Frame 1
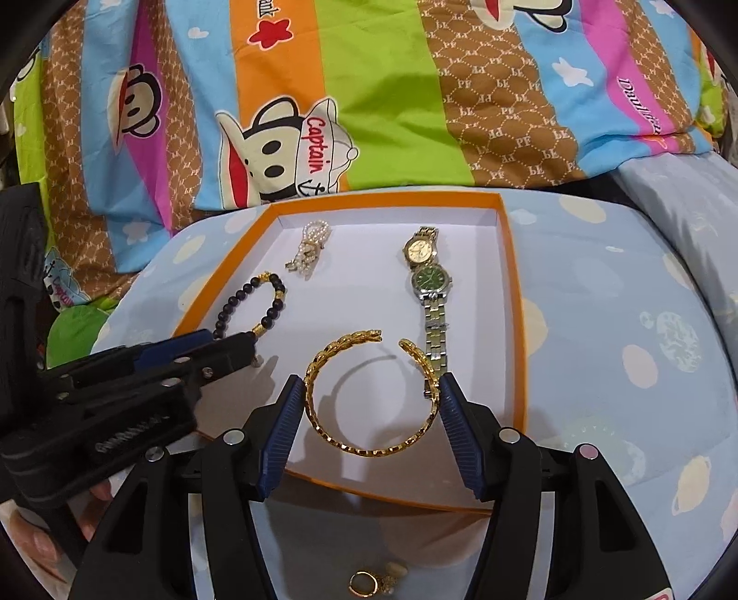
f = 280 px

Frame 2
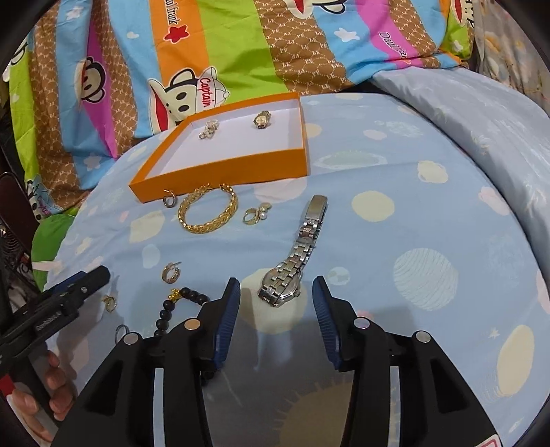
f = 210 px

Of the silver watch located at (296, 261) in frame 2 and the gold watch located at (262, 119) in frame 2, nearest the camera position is the silver watch.
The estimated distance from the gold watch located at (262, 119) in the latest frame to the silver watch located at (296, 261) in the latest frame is 23.7 centimeters.
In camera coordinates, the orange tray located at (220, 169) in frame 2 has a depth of 18.9 centimeters.
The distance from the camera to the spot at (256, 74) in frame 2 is 40.2 centimeters.
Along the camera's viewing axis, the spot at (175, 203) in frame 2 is 21.2 centimeters out.
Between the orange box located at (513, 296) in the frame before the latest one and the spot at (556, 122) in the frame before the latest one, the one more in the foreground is the orange box located at (513, 296) in the frame before the latest one.
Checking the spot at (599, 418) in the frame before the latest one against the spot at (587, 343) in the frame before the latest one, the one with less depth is the spot at (599, 418) in the frame before the latest one.
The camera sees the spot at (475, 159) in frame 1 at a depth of 29.5 centimeters.
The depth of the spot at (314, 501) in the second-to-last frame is 11.1 centimeters.
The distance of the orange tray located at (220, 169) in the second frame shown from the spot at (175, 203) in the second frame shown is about 6.9 centimeters.
